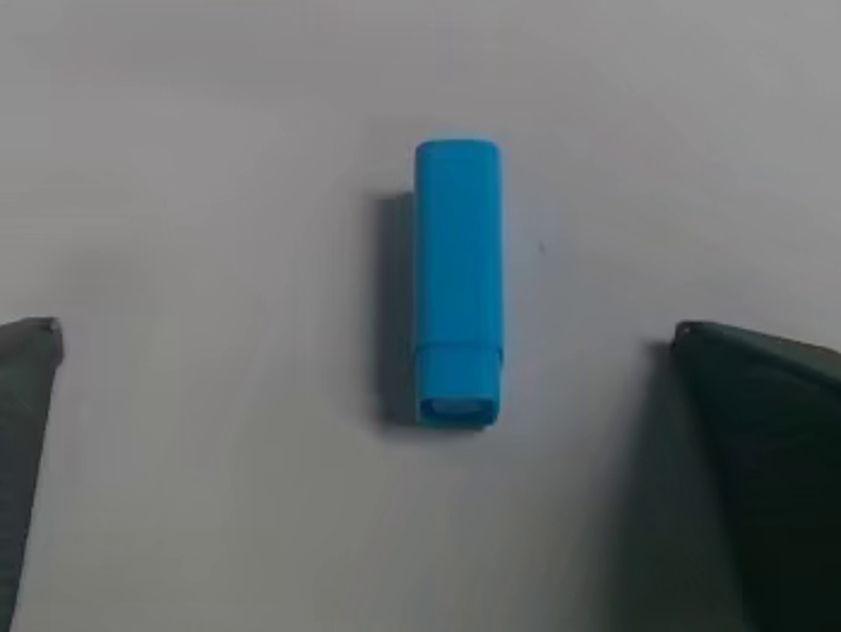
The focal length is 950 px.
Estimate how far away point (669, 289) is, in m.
0.112
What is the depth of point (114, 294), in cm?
12.3
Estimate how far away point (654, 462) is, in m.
0.101
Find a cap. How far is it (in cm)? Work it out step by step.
Location: (462, 284)
Endpoints: (457, 140), (457, 428)
Apparent span = 428 - 140 = 288 px
Real span ~ 3.3 cm
Depth = focal length * real span / apparent span = 950 * 3.3 / 288 = 10.9 cm
